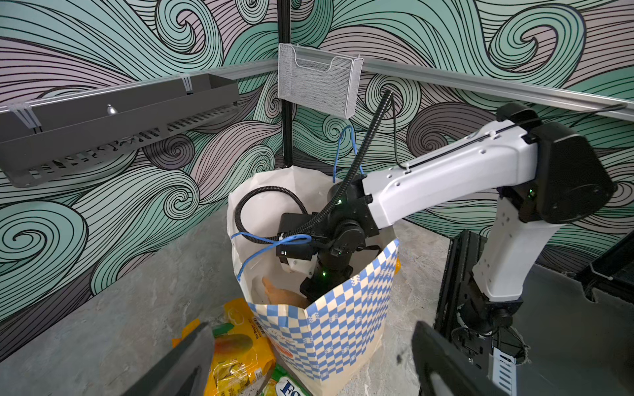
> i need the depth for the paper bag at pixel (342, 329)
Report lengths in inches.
About 10.8 in.
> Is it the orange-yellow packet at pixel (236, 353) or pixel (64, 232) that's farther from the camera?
Pixel (64, 232) is deeper.
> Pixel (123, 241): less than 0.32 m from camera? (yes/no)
no
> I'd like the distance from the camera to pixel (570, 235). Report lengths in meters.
About 0.589 m.
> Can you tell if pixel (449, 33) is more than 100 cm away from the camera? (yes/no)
no
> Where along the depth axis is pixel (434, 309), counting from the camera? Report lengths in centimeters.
It's about 54.1 cm away.
